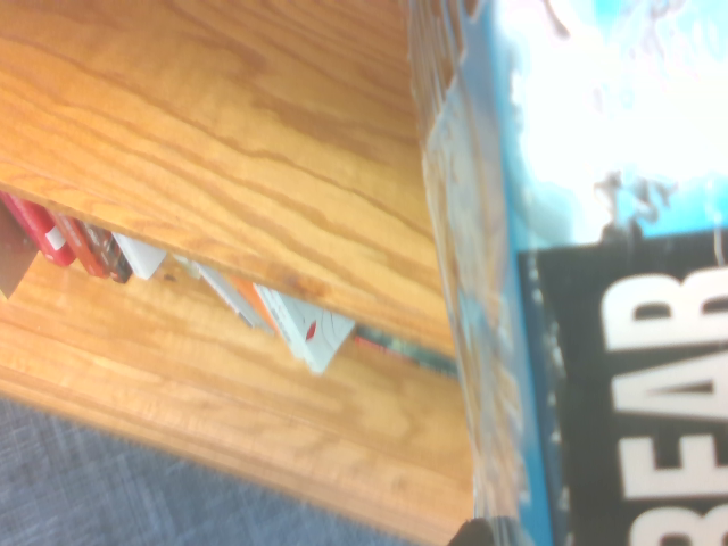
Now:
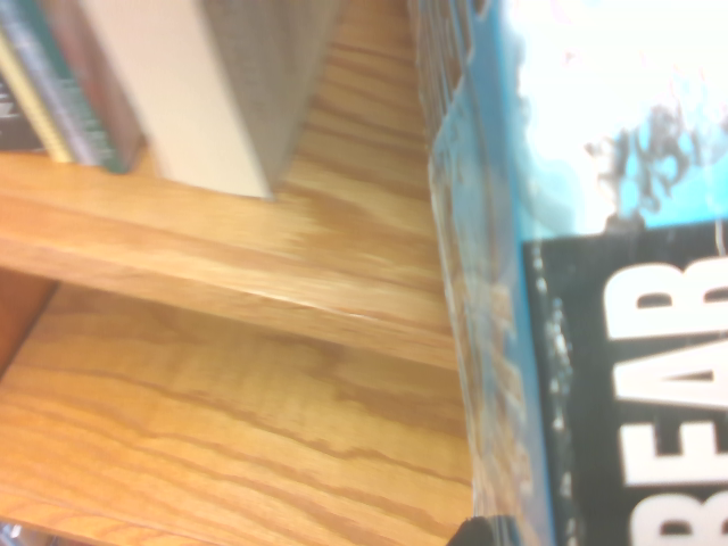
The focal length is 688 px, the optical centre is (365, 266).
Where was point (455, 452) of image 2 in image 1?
[355, 168]
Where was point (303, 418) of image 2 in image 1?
[217, 115]
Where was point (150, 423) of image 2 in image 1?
[68, 94]
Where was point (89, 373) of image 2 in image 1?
[10, 39]
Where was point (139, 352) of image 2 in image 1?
[61, 27]
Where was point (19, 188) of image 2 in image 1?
out of view
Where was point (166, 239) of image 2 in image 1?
out of view
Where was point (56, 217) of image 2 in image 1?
out of view
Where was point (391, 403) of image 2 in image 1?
[304, 117]
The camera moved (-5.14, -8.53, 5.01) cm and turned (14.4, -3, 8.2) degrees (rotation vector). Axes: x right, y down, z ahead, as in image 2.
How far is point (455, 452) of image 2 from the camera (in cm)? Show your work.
Match in image 1: (355, 168)
Lens distortion: small
Corrected for the turn = (355, 168) rotated by (-14.4, 3, -8.2) degrees = (390, 341)
Disparity in y = 341 − 452 = -111 px
Pixels from centre = 341 − 266 = 75 px
Depth = (focal length × move down − pixels from centre × move ahead) ÷ disparity = (688 × (-8.53) − 75 × 5.01) ÷ (-111) = (-5868.64 − 375.75) ÷ (-111) = -6244.39 ÷ (-111) = 56.3 cm
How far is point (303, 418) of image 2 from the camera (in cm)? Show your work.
Match in image 1: (217, 115)
Lens distortion: small
Corrected for the turn = (217, 115) rotated by (-14.4, 3, -8.2) degrees = (250, 310)
Disparity in y = 310 − 418 = -108 px
Pixels from centre = 310 − 266 = 44 px
Depth = (focal length × move down − pixels from centre × move ahead) ÷ disparity = (688 × (-8.53) − 44 × 5.01) ÷ (-108) = (-5868.64 − 220.44) ÷ (-108) = -6089.08 ÷ (-108) = 56.4 cm
